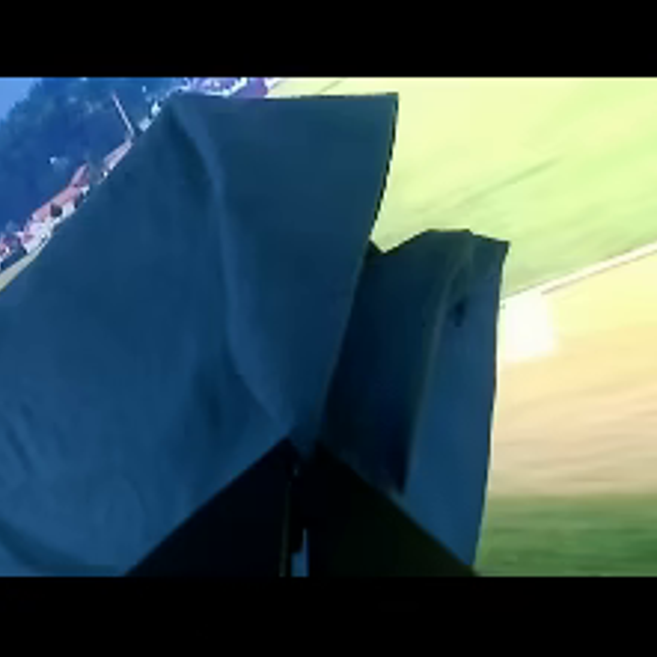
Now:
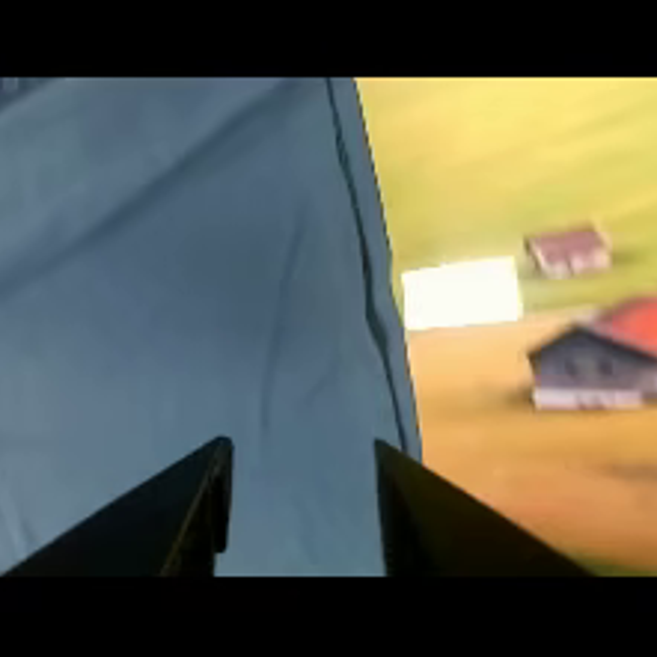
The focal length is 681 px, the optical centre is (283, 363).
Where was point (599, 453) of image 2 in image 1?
out of view
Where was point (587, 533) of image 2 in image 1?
out of view
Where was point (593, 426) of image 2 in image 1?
out of view
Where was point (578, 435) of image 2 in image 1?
out of view
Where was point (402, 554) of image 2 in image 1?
on the gripper
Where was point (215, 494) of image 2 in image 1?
on the gripper
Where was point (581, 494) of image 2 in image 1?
out of view
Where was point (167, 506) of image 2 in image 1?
on the gripper
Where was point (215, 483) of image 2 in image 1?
on the gripper
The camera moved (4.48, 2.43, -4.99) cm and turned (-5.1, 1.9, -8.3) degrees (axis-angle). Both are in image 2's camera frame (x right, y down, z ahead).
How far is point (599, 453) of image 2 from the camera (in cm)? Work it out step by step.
In image 1: out of view, so can't triangulate
Estimated depth ~ 31.1 cm
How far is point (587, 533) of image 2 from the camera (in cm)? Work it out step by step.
In image 1: out of view, so can't triangulate
Estimated depth ~ 32.7 cm
